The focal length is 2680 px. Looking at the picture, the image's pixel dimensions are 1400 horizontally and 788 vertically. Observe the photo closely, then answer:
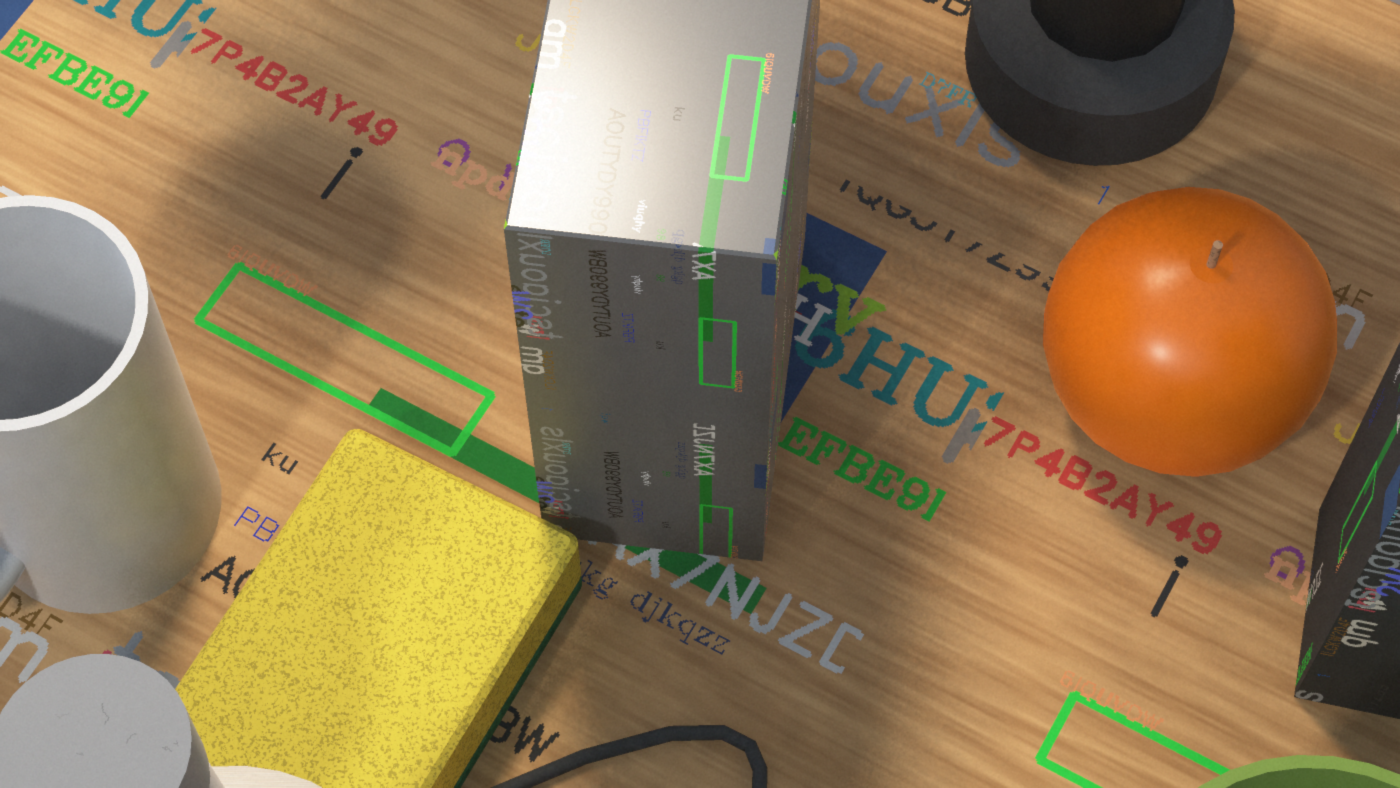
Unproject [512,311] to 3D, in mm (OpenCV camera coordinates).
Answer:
(-54, -24, 776)

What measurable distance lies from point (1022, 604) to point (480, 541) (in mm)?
150

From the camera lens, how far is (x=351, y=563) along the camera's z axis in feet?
2.32

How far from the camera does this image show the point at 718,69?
0.61 meters

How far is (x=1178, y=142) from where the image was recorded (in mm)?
802

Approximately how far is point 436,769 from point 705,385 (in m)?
0.12

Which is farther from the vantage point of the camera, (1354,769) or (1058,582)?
(1058,582)

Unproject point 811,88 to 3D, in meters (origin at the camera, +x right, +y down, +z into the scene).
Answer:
(0.029, -0.079, 0.692)

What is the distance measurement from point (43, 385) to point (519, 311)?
178 millimetres

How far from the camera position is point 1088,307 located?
70.7 cm

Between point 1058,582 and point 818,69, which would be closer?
point 1058,582

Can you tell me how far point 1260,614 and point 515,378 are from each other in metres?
0.22

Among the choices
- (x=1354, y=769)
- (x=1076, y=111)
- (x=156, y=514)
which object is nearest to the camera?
(x=1354, y=769)

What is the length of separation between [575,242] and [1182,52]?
25.3 centimetres

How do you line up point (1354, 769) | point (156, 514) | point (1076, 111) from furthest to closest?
point (1076, 111) → point (156, 514) → point (1354, 769)

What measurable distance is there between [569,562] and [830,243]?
138 mm

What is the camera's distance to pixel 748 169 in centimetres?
60.2

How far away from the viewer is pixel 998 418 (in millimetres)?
760

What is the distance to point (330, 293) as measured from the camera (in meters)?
0.78

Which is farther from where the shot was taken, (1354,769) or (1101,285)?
(1101,285)

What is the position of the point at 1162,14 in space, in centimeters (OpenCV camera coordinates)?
(13.1, -10.8, 76.0)

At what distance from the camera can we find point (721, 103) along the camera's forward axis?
0.61 meters

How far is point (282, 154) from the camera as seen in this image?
80.1cm
